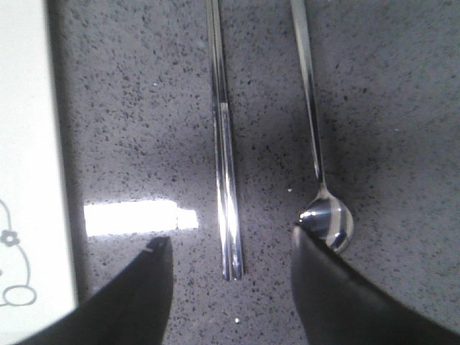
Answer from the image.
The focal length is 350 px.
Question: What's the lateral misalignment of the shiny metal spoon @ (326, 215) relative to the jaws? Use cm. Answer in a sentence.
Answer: To be in line with the shiny metal spoon @ (326, 215), the fingertips should slide 6.1 cm right.

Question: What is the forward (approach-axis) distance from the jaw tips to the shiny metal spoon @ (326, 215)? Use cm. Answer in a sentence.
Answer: The forward distance from the fingertips along the gripper's axis to the shiny metal spoon @ (326, 215) is 10.8 cm.

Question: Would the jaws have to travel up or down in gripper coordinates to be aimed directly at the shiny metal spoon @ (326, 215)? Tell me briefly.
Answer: Move down.

